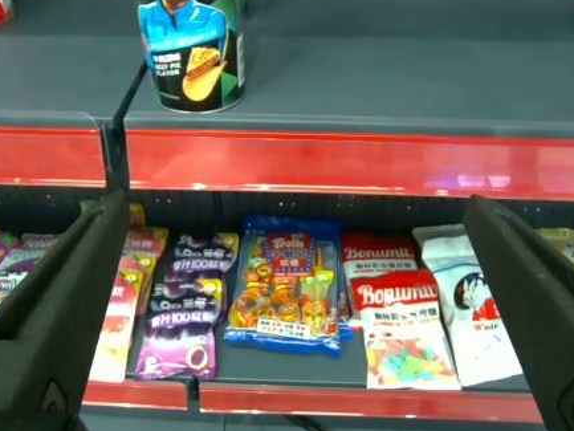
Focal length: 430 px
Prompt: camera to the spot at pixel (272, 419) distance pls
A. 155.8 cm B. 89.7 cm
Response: B

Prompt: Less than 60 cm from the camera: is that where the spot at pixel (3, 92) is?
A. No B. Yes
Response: B

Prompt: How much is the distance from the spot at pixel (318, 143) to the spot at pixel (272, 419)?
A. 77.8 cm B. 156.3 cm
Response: A

